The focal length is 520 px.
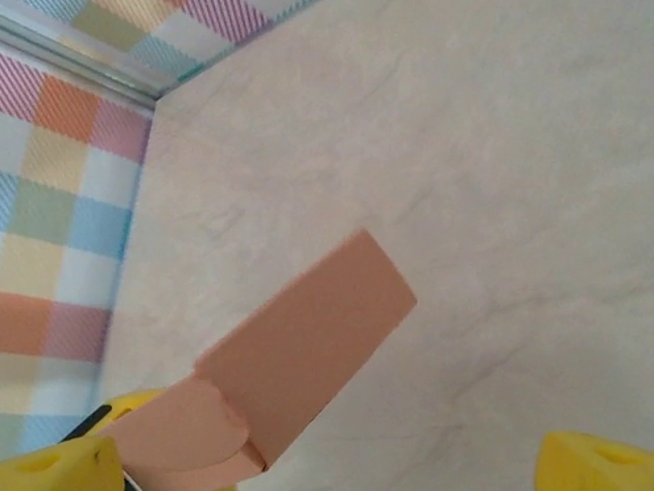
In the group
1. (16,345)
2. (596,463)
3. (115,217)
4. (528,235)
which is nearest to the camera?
(596,463)

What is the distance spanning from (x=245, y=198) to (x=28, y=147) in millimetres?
428

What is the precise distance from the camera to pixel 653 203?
0.289 meters

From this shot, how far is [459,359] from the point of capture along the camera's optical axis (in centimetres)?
35.1

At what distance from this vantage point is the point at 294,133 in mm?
560

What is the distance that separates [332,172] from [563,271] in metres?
0.243

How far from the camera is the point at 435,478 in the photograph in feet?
1.115

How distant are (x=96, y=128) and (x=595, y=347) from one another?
0.829 meters

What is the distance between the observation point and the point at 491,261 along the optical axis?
1.156 ft

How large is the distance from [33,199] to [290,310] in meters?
0.755

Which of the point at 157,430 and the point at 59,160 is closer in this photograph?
the point at 157,430

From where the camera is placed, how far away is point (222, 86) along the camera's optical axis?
2.344 feet

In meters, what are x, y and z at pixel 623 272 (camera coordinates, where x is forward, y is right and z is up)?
(0.291, 0.166, -0.015)

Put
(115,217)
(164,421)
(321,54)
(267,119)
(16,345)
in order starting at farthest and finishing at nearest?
(115,217) > (16,345) > (267,119) > (321,54) > (164,421)

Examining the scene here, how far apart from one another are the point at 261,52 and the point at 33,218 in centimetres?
44.3

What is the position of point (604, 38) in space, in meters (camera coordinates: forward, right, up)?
(0.335, 0.177, 0.131)

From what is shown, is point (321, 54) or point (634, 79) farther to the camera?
point (321, 54)

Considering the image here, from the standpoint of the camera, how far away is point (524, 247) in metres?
0.338

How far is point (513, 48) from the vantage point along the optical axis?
38.4 centimetres

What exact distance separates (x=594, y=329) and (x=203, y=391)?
0.761 feet

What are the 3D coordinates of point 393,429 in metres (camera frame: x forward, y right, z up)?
(0.374, 0.049, -0.135)

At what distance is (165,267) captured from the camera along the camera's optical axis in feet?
2.321
